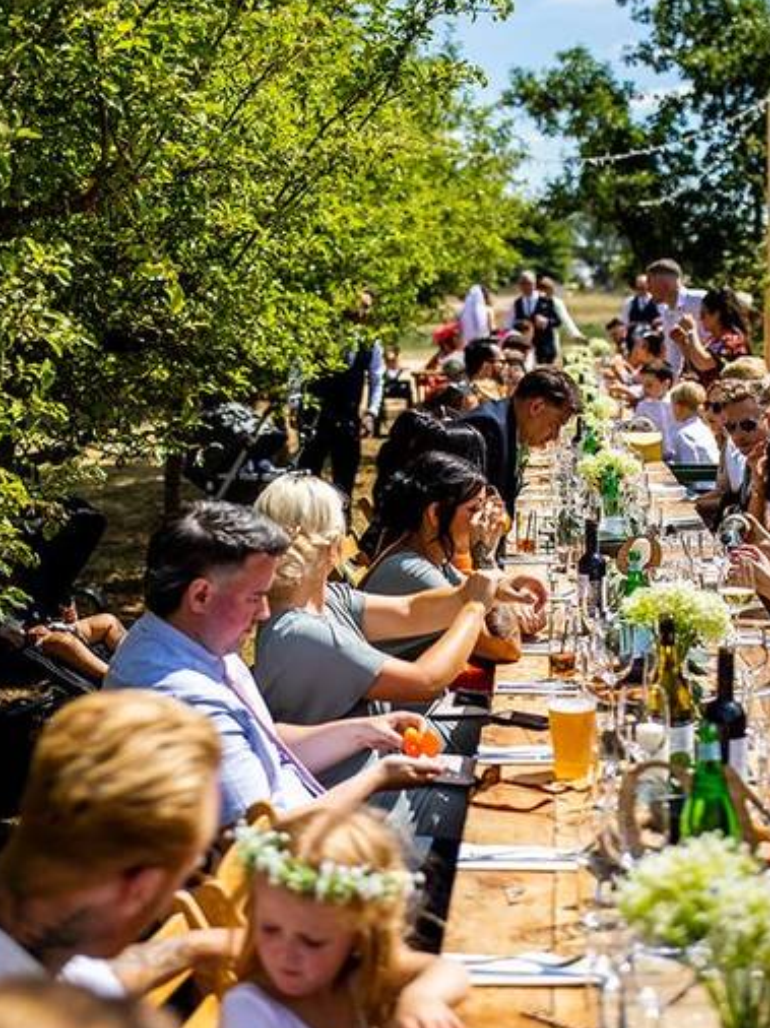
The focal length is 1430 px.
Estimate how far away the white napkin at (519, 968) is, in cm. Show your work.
Opposite edges: (464, 970), (599, 970)
Actual size ≈ 26.6 cm
Apparent size = 599 − 464 = 135 px
Distance from the camera = focal length × actual size ÷ apparent size = 1430 × 26.6 ÷ 135 = 281.8 cm
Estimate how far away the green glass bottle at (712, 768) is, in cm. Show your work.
Opposite edges: (704, 711), (711, 834)
Actual size ≈ 27.4 cm
Apparent size = √((711 − 704)² + (834 − 711)²) = 123 px
Distance from the camera = focal length × actual size ÷ apparent size = 1430 × 27.4 ÷ 123 = 318.6 cm
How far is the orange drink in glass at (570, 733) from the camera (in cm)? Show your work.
Opposite edges: (573, 693), (575, 785)
Actual size ≈ 24.5 cm
Apparent size = √((575 − 573)² + (785 − 693)²) = 92 px
Distance from the camera = focal length × actual size ÷ apparent size = 1430 × 24.5 ÷ 92 = 380.8 cm
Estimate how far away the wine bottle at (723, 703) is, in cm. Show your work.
Opposite edges: (719, 649), (743, 775)
Actual size ≈ 29.7 cm
Apparent size = √((743 − 719)² + (775 − 649)²) = 128 px
Distance from the camera = focal length × actual size ÷ apparent size = 1430 × 29.7 ÷ 128 = 331.8 cm
